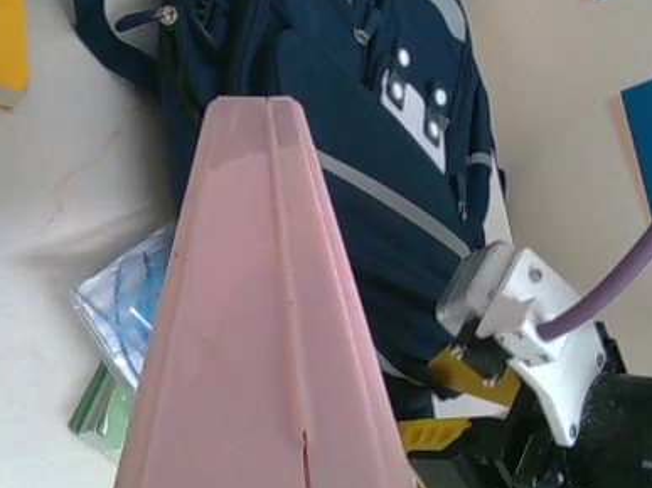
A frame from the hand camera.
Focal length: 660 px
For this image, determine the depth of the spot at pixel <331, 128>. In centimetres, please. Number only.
41.1

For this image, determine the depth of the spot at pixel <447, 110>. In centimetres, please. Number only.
61.1

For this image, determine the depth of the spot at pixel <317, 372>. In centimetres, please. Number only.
7.5

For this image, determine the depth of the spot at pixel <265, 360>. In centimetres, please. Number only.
7.6

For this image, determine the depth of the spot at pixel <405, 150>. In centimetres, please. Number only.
48.0

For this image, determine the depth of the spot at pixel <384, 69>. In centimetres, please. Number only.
53.2

